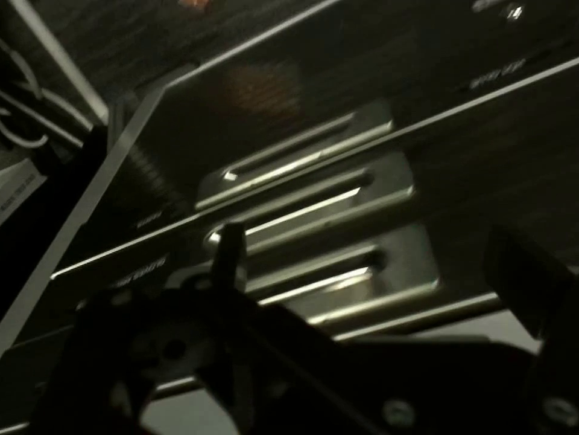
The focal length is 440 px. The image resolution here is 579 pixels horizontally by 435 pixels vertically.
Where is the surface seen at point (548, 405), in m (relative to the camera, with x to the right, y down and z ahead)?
(0.040, 0.029, 0.068)

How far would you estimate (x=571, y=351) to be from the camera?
83 mm

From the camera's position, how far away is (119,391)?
7.8 cm

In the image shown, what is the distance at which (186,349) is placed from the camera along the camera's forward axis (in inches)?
4.51

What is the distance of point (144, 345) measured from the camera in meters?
0.10

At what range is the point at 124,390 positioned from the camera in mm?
80

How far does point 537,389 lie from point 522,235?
85 millimetres

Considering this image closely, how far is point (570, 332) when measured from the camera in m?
0.09

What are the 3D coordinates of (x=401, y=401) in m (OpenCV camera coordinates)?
(0.017, 0.028, 0.068)

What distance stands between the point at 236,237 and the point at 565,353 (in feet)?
0.30

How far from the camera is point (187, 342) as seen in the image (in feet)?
0.37

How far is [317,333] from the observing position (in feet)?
0.29

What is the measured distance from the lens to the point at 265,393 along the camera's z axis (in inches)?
3.96

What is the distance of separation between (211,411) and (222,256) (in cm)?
17.9

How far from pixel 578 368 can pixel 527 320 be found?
0.06m

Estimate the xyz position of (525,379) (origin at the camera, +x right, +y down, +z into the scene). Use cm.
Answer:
(4.0, 2.7, 7.5)
